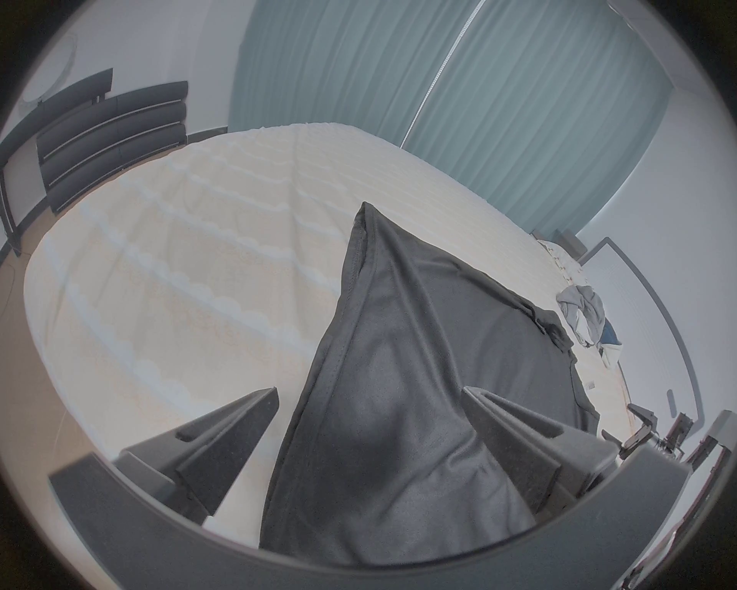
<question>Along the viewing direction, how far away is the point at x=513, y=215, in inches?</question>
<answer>around 54.9 inches</answer>
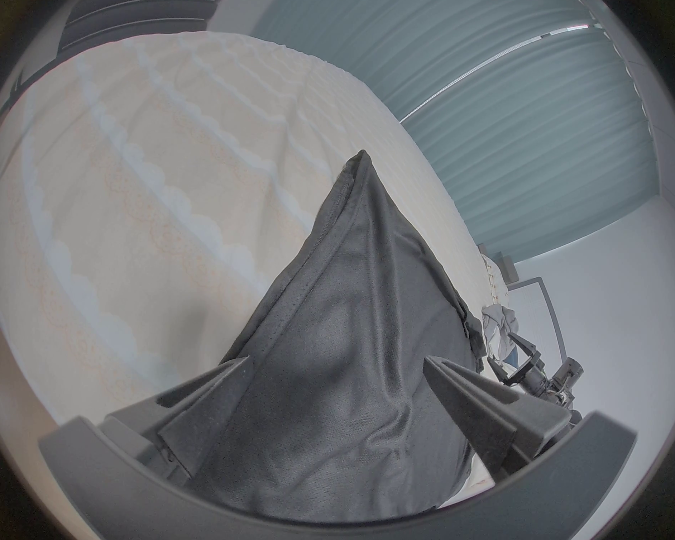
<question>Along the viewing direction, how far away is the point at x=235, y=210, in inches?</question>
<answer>around 4.6 inches</answer>
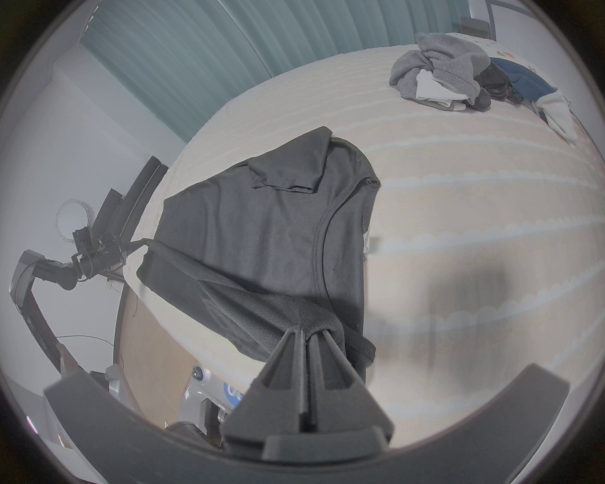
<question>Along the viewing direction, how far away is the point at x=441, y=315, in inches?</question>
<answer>around 4.3 inches</answer>
